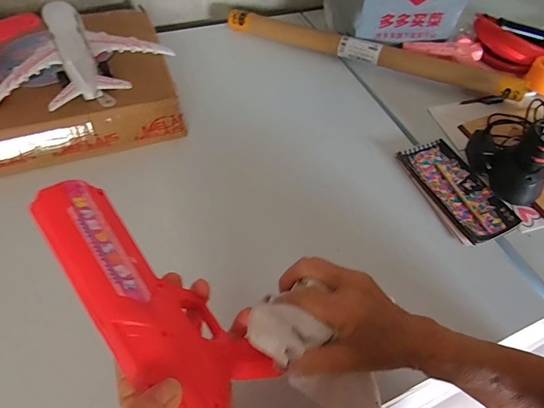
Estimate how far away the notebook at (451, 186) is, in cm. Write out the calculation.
Endpoints: (410, 148), (499, 236)
Actual size ≈ 17.9 cm
Apparent size = √((499 − 410)² + (236 − 148)²) = 125 px
Focal length ≈ 390 px
Depth = focal length × actual size / apparent size = 390 × 17.9 / 125 = 55.8 cm
